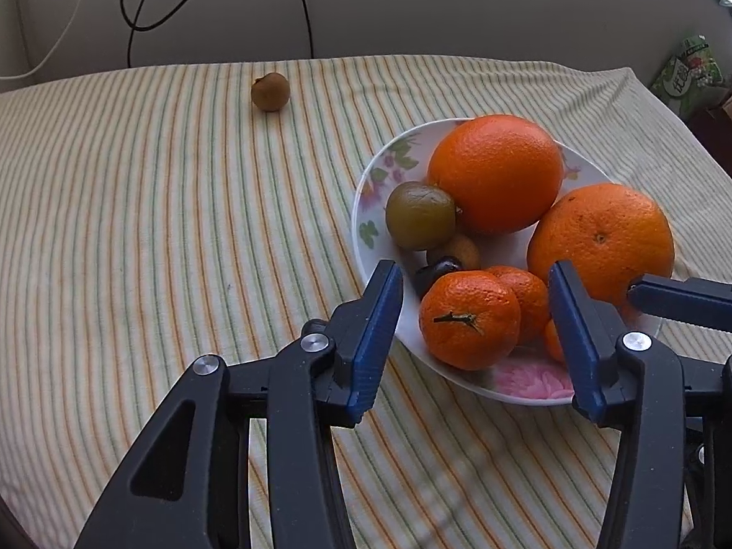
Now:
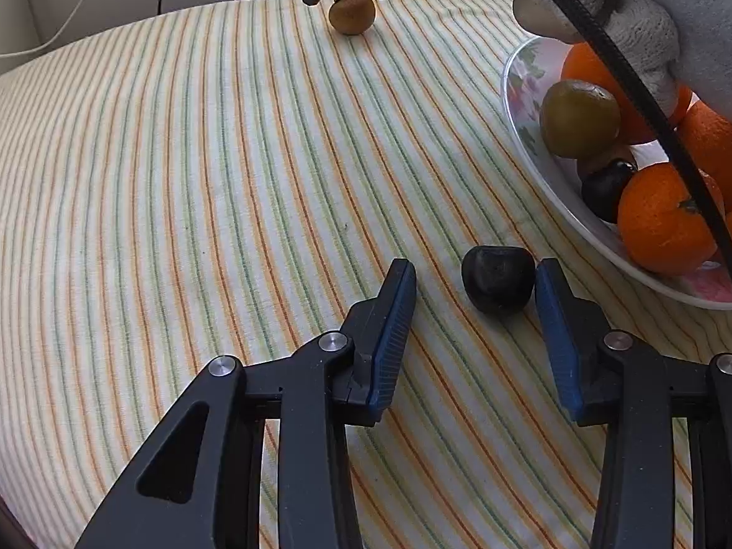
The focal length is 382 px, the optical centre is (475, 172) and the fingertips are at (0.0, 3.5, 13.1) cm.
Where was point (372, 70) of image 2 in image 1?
[277, 149]
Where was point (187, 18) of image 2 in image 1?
[142, 77]
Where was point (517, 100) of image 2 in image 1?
[374, 194]
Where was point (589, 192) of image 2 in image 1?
[419, 283]
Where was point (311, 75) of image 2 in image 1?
[227, 149]
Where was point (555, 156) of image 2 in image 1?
[401, 248]
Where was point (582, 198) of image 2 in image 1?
[414, 288]
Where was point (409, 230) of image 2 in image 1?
[275, 295]
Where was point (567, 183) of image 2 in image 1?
[406, 273]
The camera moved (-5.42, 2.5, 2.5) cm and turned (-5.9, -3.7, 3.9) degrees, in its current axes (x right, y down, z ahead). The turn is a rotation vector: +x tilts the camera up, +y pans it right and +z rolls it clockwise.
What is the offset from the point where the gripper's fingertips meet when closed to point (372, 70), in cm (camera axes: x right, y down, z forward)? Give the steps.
Same point in image 1: (277, 149)
Lens distortion: too large to triangulate
Depth ≈ 18.9 cm
Right of the camera ≈ -5.4 cm
Down from the camera ≈ -5.3 cm
Offset = (right, down, depth) - fingertips = (-5.4, -5.3, 18.9) - (0.0, 3.5, 13.1) = (-5.4, -8.8, 5.8) cm
If I closed now, would that point be between the fingertips? no
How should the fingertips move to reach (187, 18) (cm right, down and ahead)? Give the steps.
Same point in image 1: (142, 77)
Lens distortion: too large to triangulate
Depth ≈ 18.0 cm
Right of the camera ≈ -18.7 cm
Down from the camera ≈ -10.0 cm
Offset = (right, down, depth) - fingertips = (-18.7, -10.0, 18.0) - (0.0, 3.5, 13.1) = (-18.7, -13.5, 4.9) cm
If I closed now, would that point be between the fingertips? no
